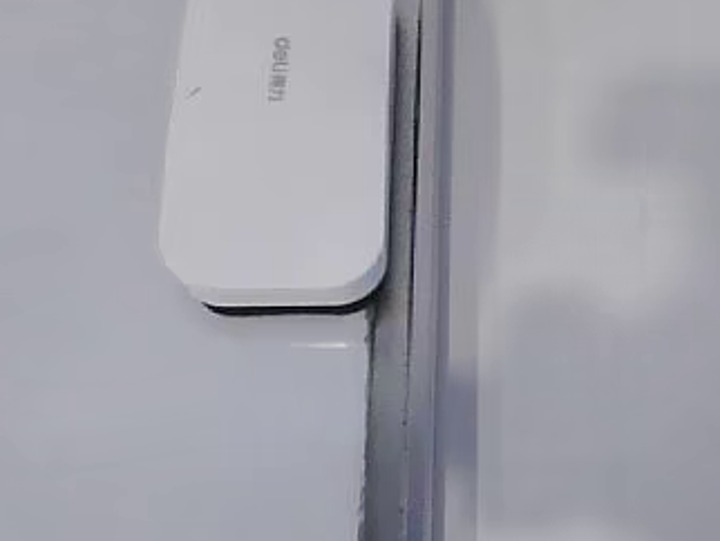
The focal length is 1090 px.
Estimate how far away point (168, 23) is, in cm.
36.3
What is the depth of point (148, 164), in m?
0.339
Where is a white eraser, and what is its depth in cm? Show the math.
Location: (278, 133)
Edge pixels: (172, 113), (391, 120)
Apparent span = √((391 - 172)² + (120 - 113)²) = 219 px
Real span ≈ 6.2 cm
Depth = focal length · real span / apparent span = 1090 · 6.2 / 219 = 30.9 cm
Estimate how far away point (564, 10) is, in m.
0.371
